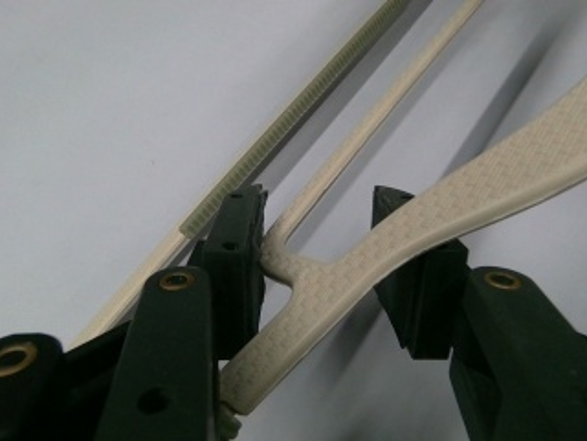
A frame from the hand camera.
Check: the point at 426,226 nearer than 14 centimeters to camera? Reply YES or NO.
YES

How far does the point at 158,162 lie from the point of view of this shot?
About 16.9 centimeters from the camera.

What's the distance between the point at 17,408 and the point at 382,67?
17.2 centimeters

